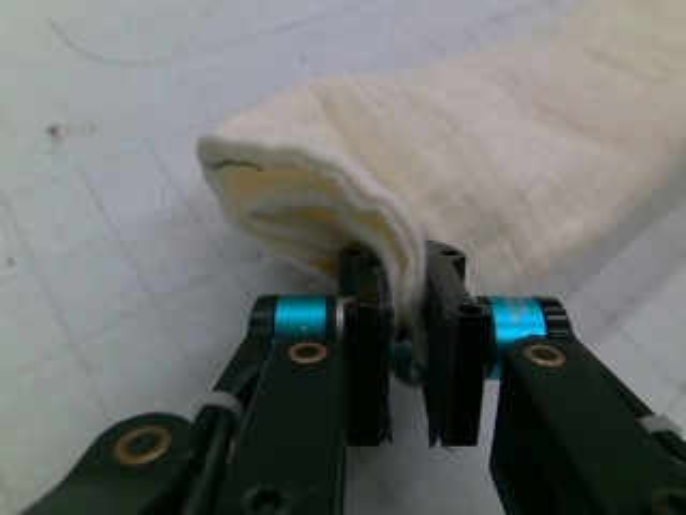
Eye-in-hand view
1. Where along the depth axis is the cloth @ (x=498, y=174), counting from the camera? Reply in plain English.
Maybe 13 centimetres.
2. depth from camera for the spot at pixel (x=423, y=241)
Reply in plain English.
It's 10 centimetres away.
3. What's the as-the-crow-flies distance from the cloth @ (x=498, y=174) to the spot at pixel (x=125, y=252)? Reply in plain English.
Approximately 10 centimetres.
4. How far are the spot at pixel (x=138, y=185) and the spot at pixel (x=423, y=241) from each other? Reply in plain English.
Around 8 centimetres, point to point.
